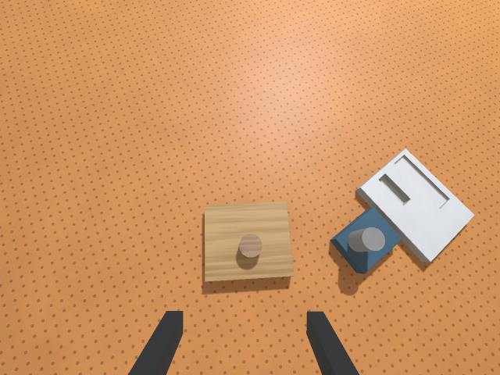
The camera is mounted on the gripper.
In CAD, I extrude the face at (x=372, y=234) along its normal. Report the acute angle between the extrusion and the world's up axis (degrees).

about 0°

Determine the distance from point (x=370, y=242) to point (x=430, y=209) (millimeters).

about 134 millimeters

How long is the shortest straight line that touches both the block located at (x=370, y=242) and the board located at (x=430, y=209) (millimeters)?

about 9 millimeters

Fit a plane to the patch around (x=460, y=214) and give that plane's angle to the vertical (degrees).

about 90°

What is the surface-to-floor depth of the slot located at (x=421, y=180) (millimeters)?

about 4 millimeters

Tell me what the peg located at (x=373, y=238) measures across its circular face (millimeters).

about 27 millimeters

